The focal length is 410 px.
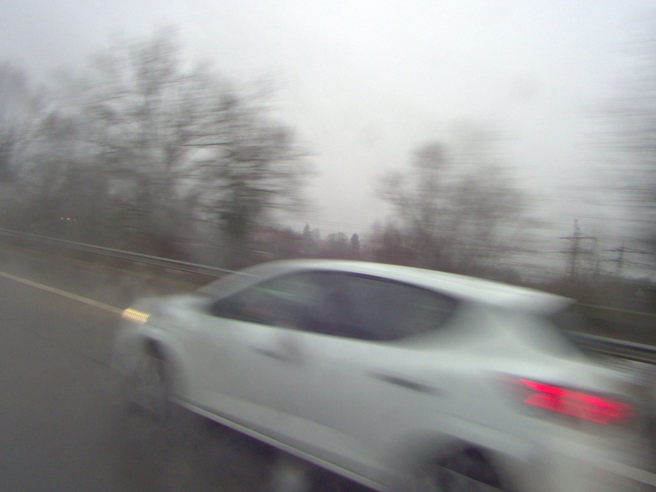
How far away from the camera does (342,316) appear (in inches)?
99.7

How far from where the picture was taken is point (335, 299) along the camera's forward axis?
2.72 m

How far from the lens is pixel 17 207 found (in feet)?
105

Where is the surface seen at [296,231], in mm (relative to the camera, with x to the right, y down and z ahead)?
(-1704, -752, 22604)

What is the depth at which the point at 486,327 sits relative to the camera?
265 cm

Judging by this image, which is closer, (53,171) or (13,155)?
(53,171)

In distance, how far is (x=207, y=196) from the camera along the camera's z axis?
77.9 feet

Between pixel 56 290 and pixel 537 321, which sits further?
pixel 56 290

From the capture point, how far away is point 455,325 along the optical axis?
7.32ft

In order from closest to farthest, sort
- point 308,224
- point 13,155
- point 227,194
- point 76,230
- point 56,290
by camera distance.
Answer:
point 56,290 < point 227,194 < point 308,224 < point 76,230 < point 13,155

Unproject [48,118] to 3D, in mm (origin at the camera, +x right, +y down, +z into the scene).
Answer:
(-14047, -6175, 21202)

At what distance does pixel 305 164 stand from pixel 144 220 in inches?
372

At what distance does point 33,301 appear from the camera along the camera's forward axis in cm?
768

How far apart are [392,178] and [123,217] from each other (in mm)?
20948

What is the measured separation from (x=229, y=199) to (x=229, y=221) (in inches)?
37.3

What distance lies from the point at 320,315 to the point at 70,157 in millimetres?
30976

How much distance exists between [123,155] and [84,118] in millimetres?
3549

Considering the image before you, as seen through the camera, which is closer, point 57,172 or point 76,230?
point 76,230

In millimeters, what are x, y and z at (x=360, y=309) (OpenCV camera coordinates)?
(209, 387, 2593)

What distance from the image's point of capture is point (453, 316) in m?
2.30

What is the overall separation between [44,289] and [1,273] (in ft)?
8.96

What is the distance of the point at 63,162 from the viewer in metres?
22.5

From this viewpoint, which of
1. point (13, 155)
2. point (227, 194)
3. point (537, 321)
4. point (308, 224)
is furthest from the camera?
point (13, 155)
